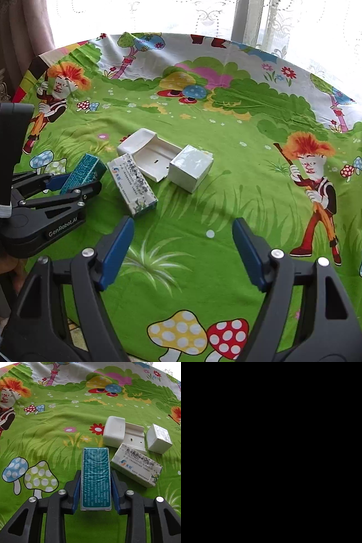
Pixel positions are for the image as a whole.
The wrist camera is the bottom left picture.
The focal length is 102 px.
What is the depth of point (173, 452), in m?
0.175
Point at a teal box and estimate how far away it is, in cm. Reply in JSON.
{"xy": [95, 477], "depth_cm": 9.9}
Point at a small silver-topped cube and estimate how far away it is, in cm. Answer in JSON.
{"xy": [159, 439], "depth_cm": 14.7}
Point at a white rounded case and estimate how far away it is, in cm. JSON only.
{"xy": [114, 431], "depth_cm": 16.4}
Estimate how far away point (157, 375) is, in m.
0.312
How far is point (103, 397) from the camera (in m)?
0.280
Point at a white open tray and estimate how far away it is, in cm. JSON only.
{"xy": [133, 438], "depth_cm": 18.9}
